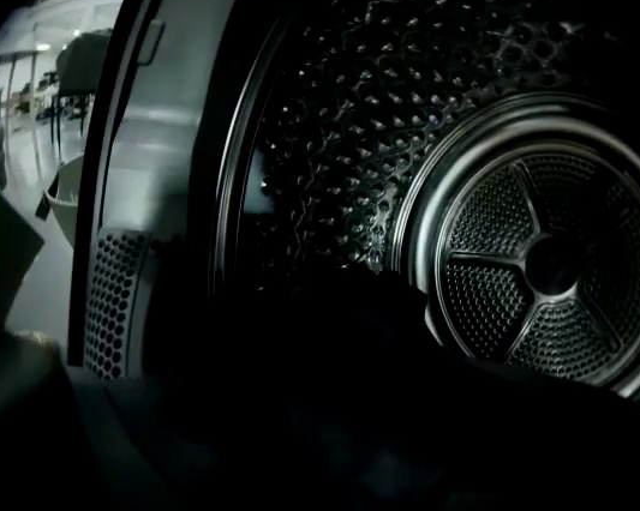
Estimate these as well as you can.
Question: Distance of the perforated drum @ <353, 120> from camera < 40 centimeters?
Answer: Yes.

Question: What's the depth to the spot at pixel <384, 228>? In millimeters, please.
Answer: Maybe 343 millimeters.

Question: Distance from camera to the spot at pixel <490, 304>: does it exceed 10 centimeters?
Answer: Yes.

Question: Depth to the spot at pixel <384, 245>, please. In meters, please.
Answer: Estimated at 0.355 meters.

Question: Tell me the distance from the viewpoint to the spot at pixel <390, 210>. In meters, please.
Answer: 0.333 meters.

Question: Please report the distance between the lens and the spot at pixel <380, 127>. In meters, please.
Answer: 0.233 meters or so.

